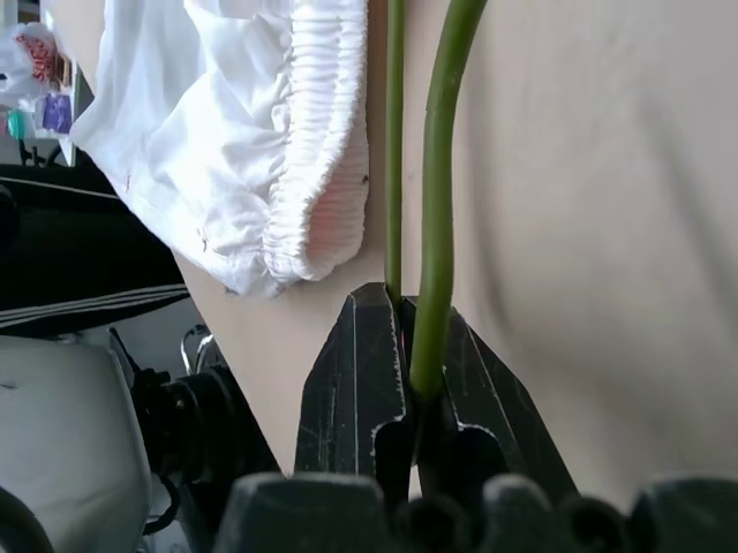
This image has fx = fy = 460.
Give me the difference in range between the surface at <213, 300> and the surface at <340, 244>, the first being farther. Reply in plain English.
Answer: I'd say 99 mm.
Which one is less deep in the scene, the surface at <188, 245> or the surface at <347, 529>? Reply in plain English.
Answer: The surface at <347, 529> is closer.
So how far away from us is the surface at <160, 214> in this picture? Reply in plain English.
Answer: Roughly 239 mm from the viewpoint.
